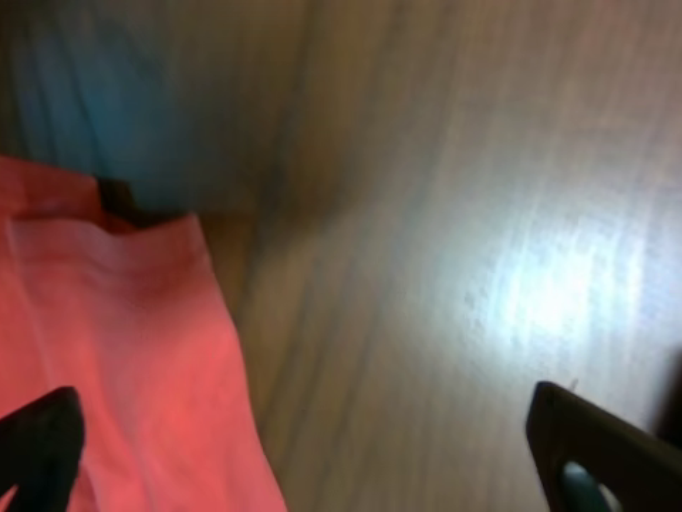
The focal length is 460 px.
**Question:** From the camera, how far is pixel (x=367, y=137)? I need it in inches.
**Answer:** 6.2

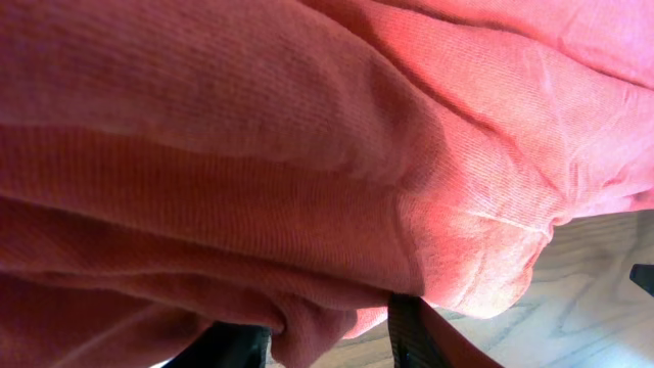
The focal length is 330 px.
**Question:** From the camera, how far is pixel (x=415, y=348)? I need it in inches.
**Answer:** 2.8

